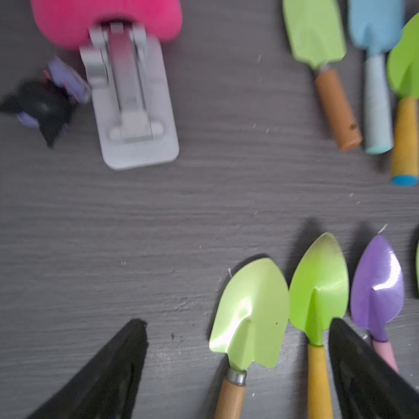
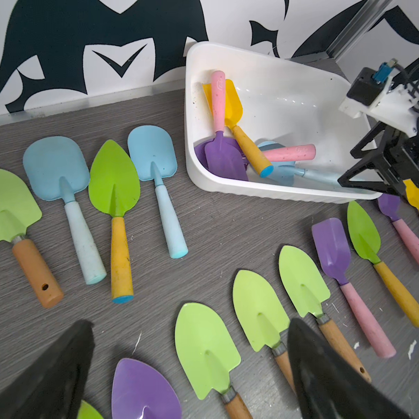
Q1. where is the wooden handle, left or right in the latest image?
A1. left

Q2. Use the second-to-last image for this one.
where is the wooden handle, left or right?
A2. right

